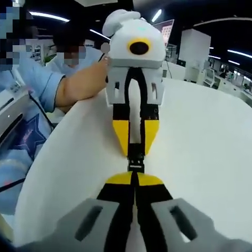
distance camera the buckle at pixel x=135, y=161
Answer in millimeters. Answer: Approximately 140 mm.
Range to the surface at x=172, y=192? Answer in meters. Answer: Somewhere near 0.110 m.
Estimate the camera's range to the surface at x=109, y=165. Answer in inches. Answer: About 5.7 in.
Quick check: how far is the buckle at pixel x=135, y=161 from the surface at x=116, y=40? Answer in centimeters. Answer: Roughly 15.0 cm.
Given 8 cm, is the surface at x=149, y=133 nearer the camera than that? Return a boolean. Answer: False
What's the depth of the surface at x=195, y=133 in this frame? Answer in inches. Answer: Maybe 7.9 in.
